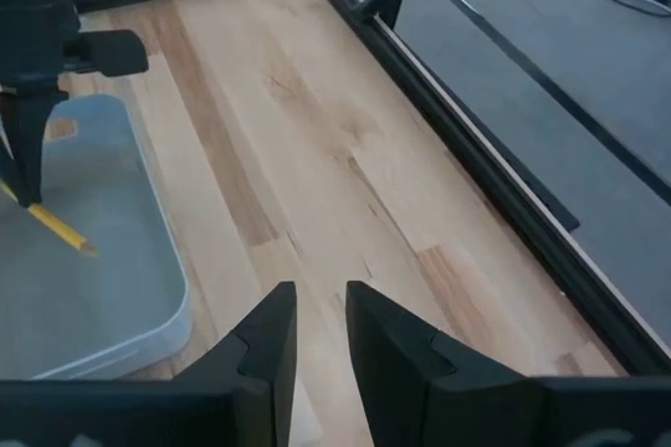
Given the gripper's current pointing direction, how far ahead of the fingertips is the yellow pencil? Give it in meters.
0.178
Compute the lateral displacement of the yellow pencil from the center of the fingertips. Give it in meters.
0.180 left
